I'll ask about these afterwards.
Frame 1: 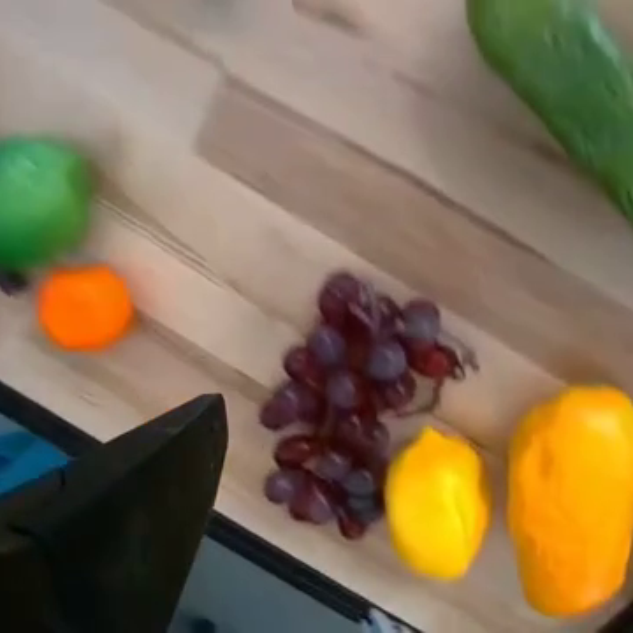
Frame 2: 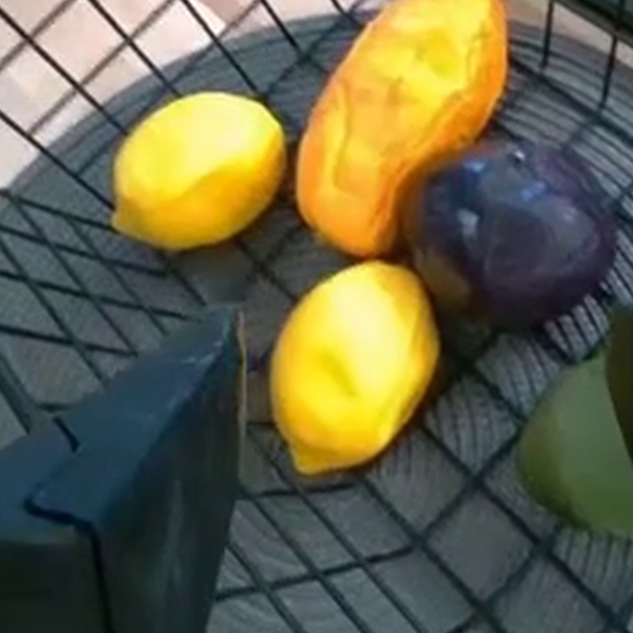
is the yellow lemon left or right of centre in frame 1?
Right.
